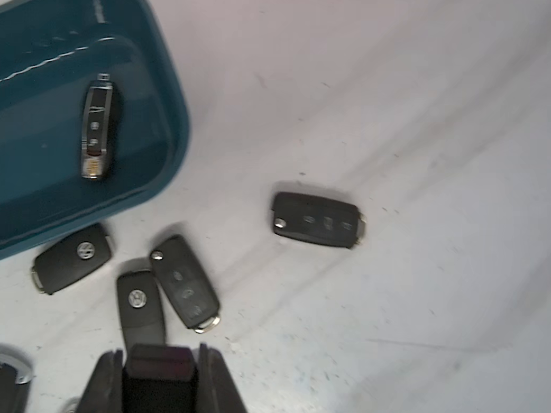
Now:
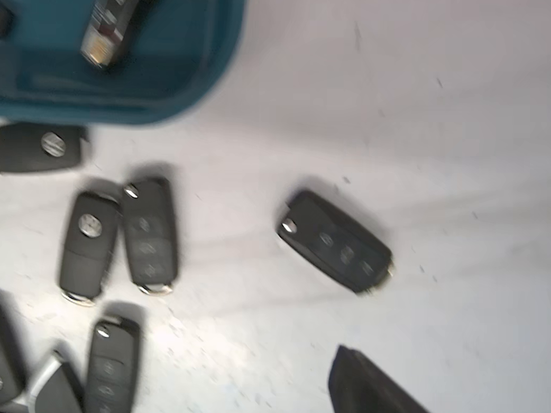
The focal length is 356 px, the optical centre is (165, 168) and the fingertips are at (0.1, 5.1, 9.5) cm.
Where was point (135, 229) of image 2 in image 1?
[171, 283]
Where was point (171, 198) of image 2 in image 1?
[188, 246]
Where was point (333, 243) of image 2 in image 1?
[315, 220]
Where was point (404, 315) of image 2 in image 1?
[394, 248]
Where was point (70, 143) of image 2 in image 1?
[98, 243]
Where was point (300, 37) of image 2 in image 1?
[225, 95]
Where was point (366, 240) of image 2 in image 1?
[336, 206]
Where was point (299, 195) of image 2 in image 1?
[275, 198]
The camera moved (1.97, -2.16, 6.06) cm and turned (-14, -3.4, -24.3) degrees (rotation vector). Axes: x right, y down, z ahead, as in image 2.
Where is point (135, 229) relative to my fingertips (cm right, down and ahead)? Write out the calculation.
Match in image 1: (171, 283)
Lens distortion: small, but non-square pixels can throw off triangulation
Depth: about 22.1 cm
Right of the camera: about -1.9 cm
Down from the camera: about 3.5 cm
From the fingertips = (right, down, depth) - fingertips = (-1.9, 3.5, 22.1) - (0.1, 5.1, 9.5) = (-2.0, -1.6, 12.6) cm
Would the fingertips close on that exact spot? no
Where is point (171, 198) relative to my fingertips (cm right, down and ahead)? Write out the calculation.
Match in image 1: (188, 246)
Lens distortion: small, but non-square pixels can throw off triangulation
Depth: about 22.2 cm
Right of the camera: about 0.4 cm
Down from the camera: about 1.7 cm
From the fingertips = (right, down, depth) - fingertips = (0.4, 1.7, 22.2) - (0.1, 5.1, 9.5) = (0.3, -3.4, 12.7) cm
Would the fingertips close on that exact spot? no
